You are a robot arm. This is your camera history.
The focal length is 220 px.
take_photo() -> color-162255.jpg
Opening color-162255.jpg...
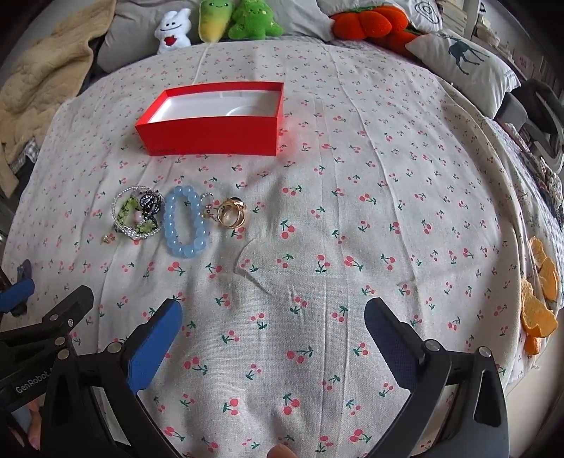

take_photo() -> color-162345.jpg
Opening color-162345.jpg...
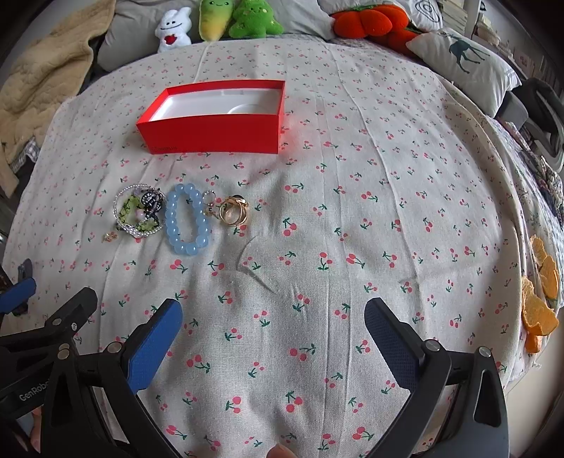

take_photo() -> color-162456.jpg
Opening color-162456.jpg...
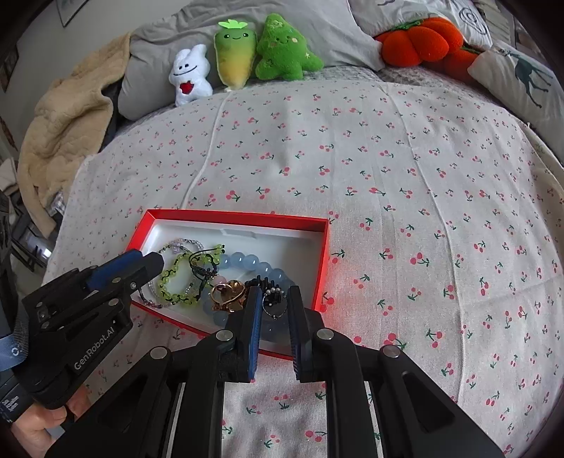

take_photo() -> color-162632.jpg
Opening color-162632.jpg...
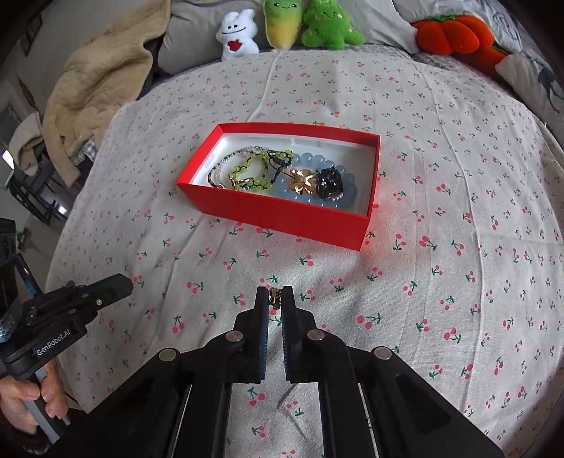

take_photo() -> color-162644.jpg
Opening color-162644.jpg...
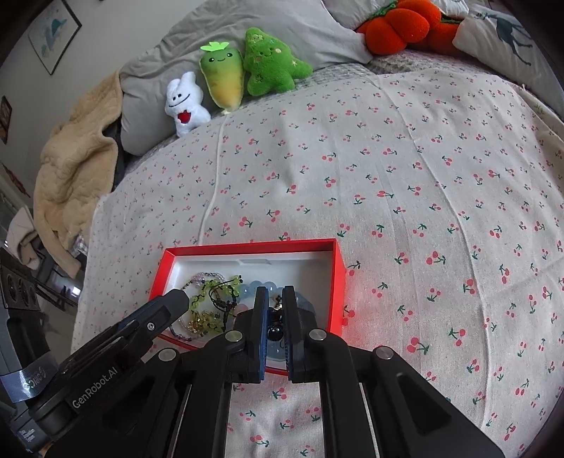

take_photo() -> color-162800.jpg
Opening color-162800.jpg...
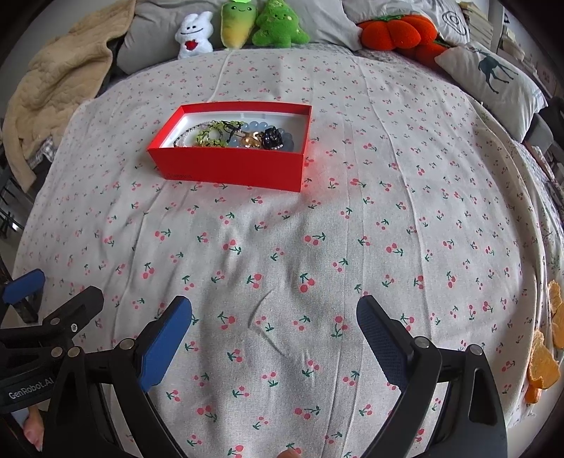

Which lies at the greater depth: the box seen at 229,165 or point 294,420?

box seen at 229,165

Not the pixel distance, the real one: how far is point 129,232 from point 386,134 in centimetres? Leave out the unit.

36.9

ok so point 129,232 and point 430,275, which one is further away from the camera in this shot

point 129,232

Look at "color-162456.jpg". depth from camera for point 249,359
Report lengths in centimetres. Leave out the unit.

6.4

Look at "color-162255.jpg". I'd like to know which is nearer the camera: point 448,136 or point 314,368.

point 314,368

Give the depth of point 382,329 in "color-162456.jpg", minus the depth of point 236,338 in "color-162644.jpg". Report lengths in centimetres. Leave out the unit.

6.4

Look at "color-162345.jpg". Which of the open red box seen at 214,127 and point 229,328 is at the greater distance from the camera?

open red box seen at 214,127

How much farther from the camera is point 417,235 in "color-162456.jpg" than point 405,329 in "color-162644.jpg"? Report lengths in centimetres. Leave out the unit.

3.6

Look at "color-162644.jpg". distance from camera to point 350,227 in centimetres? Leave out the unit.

19.7

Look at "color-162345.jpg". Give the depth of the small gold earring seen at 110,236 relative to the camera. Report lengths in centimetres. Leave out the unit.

19.1

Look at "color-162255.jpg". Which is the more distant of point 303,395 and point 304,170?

point 304,170

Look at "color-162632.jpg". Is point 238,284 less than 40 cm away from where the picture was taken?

yep

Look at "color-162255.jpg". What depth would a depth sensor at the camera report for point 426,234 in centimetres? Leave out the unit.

19.2

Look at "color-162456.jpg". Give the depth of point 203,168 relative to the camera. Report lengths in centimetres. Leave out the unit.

29.8

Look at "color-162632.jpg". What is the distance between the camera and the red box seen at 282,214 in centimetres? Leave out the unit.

17.6

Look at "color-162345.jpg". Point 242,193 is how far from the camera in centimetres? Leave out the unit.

21.5

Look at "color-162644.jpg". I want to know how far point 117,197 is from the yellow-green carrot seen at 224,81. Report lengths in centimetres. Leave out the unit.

42.2

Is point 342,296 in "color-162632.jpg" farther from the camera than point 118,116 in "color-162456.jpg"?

nope

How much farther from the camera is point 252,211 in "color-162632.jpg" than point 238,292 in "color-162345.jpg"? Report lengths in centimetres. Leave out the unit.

2.6

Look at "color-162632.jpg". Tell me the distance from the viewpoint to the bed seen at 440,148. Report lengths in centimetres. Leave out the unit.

20.4

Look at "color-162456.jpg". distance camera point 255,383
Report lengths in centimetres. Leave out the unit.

14.0

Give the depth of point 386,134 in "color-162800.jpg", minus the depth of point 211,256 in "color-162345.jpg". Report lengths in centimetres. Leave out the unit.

8.1

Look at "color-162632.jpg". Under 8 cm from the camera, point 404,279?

nope

